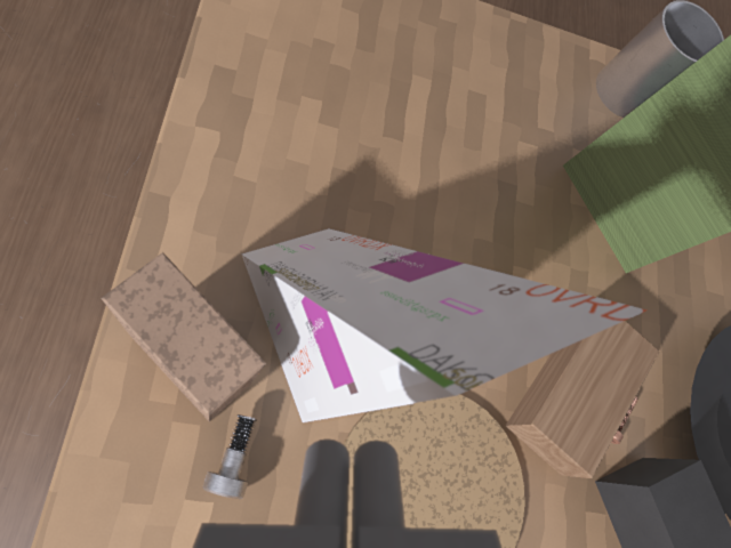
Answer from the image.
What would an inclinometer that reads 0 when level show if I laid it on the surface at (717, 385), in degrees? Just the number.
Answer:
26
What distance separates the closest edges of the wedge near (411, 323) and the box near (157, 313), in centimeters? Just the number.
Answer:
1.7
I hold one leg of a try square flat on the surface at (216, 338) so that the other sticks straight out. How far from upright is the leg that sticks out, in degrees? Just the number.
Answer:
0
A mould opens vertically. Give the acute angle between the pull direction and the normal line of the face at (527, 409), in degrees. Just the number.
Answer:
90
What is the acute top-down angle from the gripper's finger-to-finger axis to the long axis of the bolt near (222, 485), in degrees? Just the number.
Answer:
77
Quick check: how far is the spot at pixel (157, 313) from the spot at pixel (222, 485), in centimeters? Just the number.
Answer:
9.1
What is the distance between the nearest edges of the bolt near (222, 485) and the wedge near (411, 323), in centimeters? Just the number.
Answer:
2.1
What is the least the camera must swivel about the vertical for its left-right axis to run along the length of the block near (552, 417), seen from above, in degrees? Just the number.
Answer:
51
